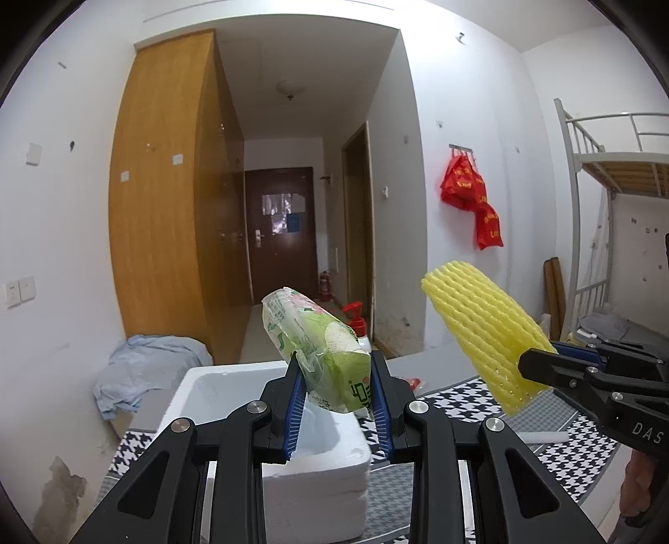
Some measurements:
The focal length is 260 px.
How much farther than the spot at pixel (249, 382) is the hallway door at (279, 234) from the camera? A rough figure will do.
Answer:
roughly 3.4 m
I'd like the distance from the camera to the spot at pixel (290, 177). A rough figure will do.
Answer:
roughly 3.6 m
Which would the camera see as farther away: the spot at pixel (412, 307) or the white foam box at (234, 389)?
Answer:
the spot at pixel (412, 307)
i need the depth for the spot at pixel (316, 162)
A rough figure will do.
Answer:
roughly 3.6 m
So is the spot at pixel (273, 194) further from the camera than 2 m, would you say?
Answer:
yes
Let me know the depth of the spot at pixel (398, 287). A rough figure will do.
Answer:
roughly 1.8 m
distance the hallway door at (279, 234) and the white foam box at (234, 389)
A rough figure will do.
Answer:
roughly 3.6 m
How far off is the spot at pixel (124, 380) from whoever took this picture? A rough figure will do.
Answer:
roughly 0.8 m
